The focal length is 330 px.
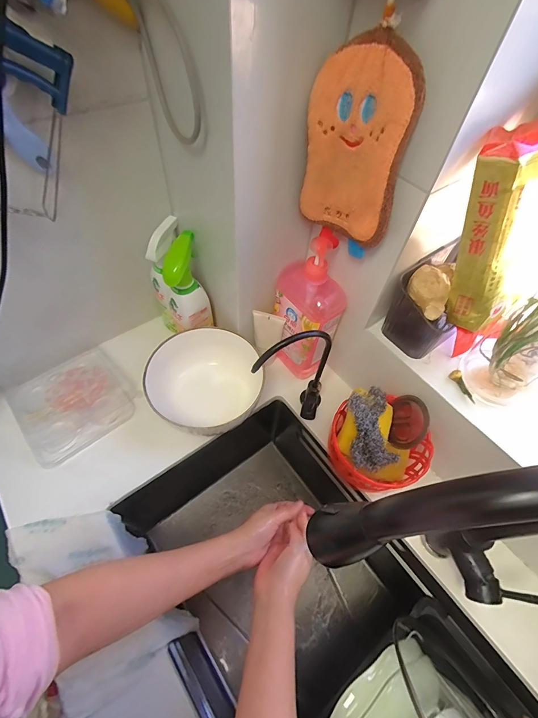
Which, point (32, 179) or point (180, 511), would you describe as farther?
point (180, 511)

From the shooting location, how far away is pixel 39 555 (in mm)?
475

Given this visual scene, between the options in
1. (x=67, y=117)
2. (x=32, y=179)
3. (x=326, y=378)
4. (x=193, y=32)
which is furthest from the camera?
(x=326, y=378)

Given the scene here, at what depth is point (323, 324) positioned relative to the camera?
1.726 ft

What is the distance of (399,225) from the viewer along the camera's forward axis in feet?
1.33

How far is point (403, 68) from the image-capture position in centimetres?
29.7

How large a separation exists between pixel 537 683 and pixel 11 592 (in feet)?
2.12

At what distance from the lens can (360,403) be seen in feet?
1.56

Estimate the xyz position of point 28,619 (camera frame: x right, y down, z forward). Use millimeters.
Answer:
(-204, 222, 282)

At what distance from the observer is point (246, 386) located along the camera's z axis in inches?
25.07

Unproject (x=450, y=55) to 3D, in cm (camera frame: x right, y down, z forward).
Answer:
(15.9, -26.6, 29.1)

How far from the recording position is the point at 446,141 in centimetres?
32.0

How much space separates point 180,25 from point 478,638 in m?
0.87

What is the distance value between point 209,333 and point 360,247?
0.31 metres

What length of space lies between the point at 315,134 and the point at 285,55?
7.7 cm

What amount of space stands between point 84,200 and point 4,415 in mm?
401

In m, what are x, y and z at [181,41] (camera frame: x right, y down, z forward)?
(-0.083, -0.301, 0.314)

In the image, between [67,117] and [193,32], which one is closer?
[193,32]

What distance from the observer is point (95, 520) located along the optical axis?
1.656 ft

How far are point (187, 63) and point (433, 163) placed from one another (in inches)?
10.37

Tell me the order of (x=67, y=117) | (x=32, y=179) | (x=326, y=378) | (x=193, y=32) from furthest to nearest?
(x=326, y=378) → (x=32, y=179) → (x=67, y=117) → (x=193, y=32)

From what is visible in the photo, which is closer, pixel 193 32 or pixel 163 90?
pixel 193 32

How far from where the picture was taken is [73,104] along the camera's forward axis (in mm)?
377
